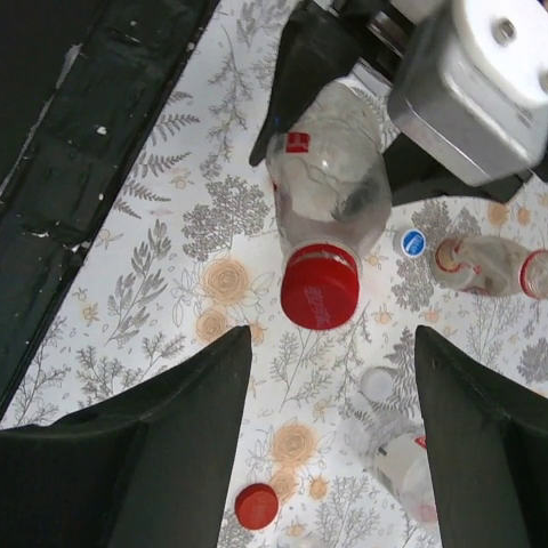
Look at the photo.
Would the open bottle at (399,456) mostly fit inside a crop of the image's right half?
yes
If you covered the half of the photo that doesn't show the blue cap at (413,241), which half would stay visible, right or left?
right
From the camera's perspective, if the gripper moves sideways to knock the open bottle at (399,456) aside, is the gripper side farthest from the open bottle at (399,456) its left or right?
left
In a depth image where larger numbers mean farther from the camera, which would have the smaller value, the red cap at (319,285) or the blue cap at (413,241)?
the red cap
Scanning the photo from top to bottom, do you reach the blue cap at (413,241) before the loose cap at (256,505)?
yes
Which half of the frame is the better place to drop a tool that must not touch the blue cap at (413,241), left or right?
left
